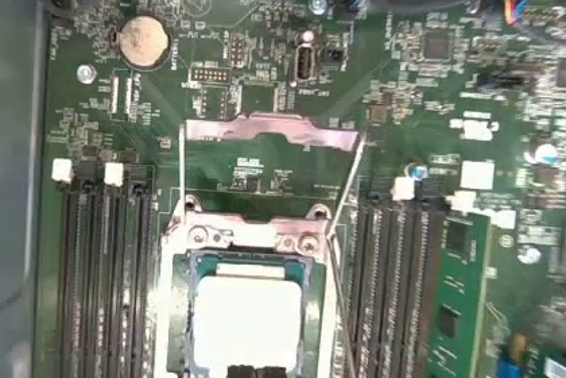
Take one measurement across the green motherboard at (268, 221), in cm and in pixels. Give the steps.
Actual span ≈ 22.6 cm
Edges: (41, 214), (565, 231)
Span in pixels = sqrt((565 - 41)^2 + (231 - 214)^2) = 524 px
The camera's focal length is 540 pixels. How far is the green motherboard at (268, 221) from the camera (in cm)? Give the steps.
Distance = focal length * actual span / span in pixels = 540 * 22.6 / 524 = 23.3 cm
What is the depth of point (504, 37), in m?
0.225
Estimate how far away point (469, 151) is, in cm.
22.8
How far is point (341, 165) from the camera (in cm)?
22.7
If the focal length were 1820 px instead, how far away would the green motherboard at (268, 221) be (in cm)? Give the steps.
Distance = focal length * actual span / span in pixels = 1820 * 22.6 / 524 = 78.5 cm
